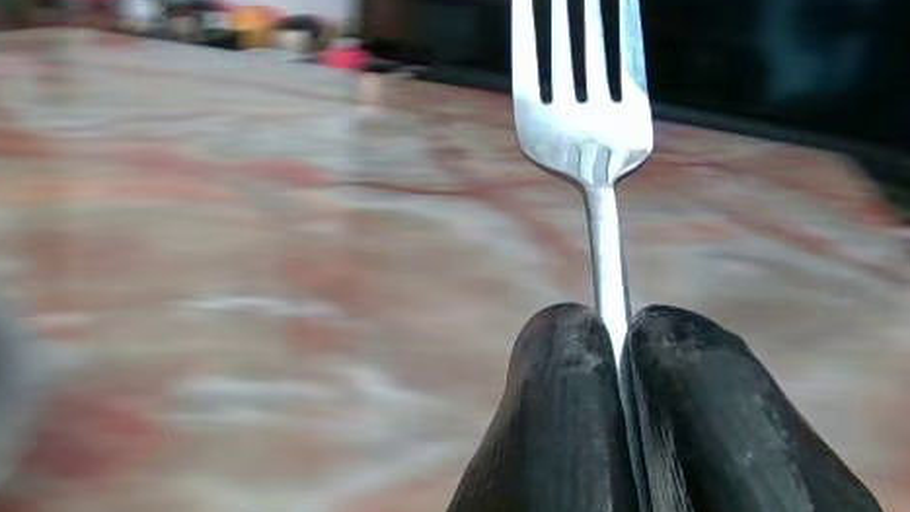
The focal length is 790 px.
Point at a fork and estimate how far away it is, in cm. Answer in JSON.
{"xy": [589, 141], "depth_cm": 12.5}
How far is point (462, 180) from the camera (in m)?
0.529
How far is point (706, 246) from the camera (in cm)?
48.4
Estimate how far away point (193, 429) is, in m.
0.259
